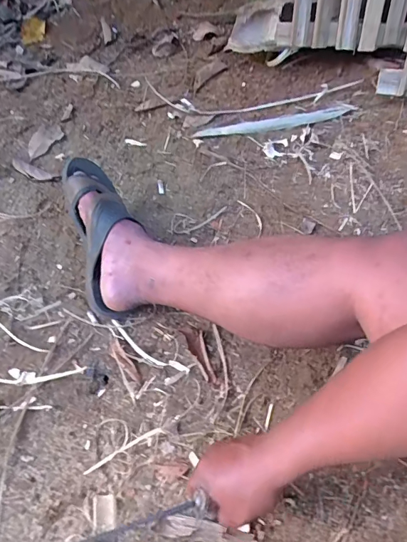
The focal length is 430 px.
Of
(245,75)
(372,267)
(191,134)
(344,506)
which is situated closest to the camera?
(372,267)

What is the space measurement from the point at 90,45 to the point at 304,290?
0.967 metres

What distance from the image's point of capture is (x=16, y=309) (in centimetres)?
68.3

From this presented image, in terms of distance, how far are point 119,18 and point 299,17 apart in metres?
0.586

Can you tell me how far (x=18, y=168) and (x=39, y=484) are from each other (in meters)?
0.562

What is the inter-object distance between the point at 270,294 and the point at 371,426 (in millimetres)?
175

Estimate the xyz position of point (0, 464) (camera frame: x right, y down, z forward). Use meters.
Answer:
(-0.271, 0.258, 0.571)

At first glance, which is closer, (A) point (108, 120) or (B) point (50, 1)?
(A) point (108, 120)

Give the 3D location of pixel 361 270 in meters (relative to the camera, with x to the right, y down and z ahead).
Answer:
(0.163, 0.000, 0.443)

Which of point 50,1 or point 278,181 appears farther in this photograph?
point 50,1

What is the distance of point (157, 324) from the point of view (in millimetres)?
667

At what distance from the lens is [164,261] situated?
60.3cm

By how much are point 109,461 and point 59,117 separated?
2.289 ft

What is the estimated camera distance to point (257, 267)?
0.500 meters

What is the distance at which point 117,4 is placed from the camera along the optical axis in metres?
1.226

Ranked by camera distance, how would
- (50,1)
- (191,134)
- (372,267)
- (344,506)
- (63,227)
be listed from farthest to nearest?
(50,1) > (191,134) > (63,227) > (344,506) > (372,267)

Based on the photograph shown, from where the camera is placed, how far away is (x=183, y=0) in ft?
3.914

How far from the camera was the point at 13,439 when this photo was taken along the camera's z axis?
586mm

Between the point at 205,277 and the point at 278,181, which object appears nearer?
the point at 205,277

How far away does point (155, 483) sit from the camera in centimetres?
54.5

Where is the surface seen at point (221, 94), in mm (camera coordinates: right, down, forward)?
(39, -378, 920)

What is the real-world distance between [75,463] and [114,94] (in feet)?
2.477

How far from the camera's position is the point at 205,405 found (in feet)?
1.968
